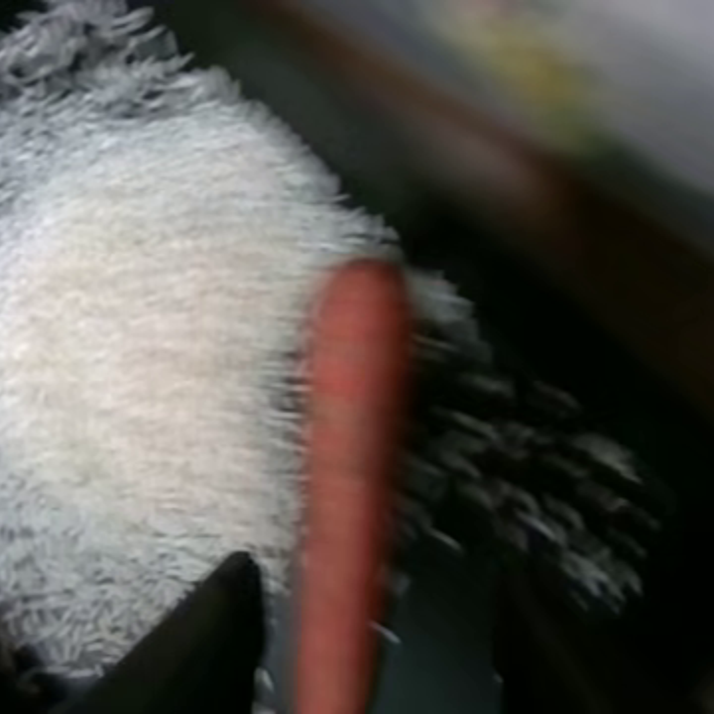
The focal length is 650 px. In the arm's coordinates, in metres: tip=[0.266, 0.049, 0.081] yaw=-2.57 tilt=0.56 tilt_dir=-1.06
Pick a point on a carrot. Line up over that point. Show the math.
Carrot: at (357, 363)
Going straight down, the gripper lands at: (354, 520)
Offset right in the image ≈ 0.000 m
Offset up in the image ≈ 0.039 m
Image right, in the arm's axes = (cos(yaw), sin(yaw)) = (cos(-2.57), sin(-2.57)) = (-0.841, -0.541)
Image up, in the arm's axes = (-sin(yaw), cos(yaw)) = (0.541, -0.841)
Move = offset right * image right + offset up * image up = 0.000 * (-0.841, -0.541) + 0.039 * (0.541, -0.841) = (0.021, -0.033) m
New position = tip + move = (0.266, 0.049) + (0.021, -0.033) = (0.287, 0.016) m
Distance to move = sqrt(0.021^2 + (-0.033)^2) = 0.039 m
Lined up already (within 0.02 m)? 0.039 >= 0.02, so no
